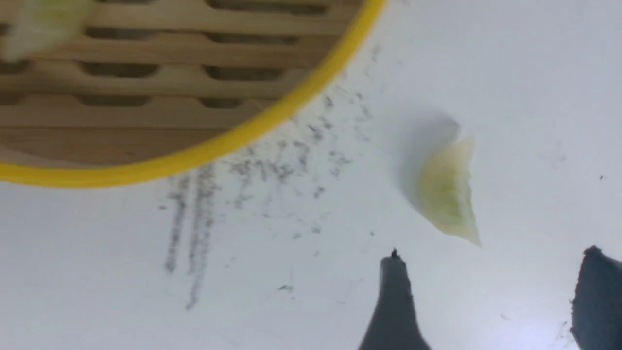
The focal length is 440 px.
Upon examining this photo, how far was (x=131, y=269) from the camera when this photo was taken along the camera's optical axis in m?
0.22

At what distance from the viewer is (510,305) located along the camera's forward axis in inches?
9.60

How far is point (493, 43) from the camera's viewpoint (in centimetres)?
22.9

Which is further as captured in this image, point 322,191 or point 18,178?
point 322,191

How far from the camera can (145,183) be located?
0.22 metres

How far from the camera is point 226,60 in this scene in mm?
185

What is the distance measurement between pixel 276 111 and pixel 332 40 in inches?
2.06

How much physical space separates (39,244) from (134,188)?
52 mm

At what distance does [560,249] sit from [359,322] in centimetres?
11.8

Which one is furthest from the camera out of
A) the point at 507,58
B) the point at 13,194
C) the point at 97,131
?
the point at 507,58

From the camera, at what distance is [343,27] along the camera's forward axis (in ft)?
0.62

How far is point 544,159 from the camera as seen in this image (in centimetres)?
23.8

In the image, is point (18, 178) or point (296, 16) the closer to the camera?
point (18, 178)

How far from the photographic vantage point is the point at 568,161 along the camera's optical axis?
9.44 inches

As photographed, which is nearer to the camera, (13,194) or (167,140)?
(167,140)

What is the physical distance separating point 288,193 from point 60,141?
10.3 centimetres

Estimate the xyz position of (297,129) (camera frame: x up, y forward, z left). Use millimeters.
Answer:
(27, 222, 12)

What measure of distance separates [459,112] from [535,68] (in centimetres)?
4.7

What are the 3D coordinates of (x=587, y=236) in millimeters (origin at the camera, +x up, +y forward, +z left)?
(-29, 245, -148)

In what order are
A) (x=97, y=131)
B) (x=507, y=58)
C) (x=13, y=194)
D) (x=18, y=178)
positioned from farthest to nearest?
(x=507, y=58)
(x=13, y=194)
(x=97, y=131)
(x=18, y=178)

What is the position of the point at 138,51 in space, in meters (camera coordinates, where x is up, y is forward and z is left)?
(0.054, 0.181, 0.074)

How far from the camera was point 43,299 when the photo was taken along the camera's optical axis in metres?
0.22

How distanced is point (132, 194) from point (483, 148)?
0.592 feet
